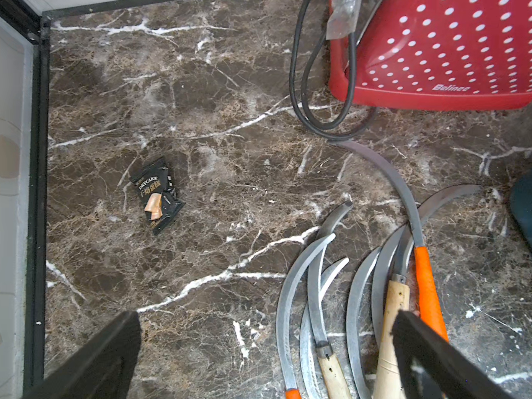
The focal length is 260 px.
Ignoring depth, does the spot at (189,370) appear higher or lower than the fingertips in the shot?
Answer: lower
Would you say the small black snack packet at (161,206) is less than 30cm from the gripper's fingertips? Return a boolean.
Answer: true
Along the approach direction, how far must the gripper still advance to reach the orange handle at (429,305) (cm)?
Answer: 14.1cm
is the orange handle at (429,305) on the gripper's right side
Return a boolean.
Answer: true
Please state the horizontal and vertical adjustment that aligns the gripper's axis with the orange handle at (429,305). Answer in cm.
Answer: right: 18.7cm, down: 16.7cm
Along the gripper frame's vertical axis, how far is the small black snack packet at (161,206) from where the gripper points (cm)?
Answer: down: 8.1cm
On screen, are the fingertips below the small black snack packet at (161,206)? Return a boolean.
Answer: true
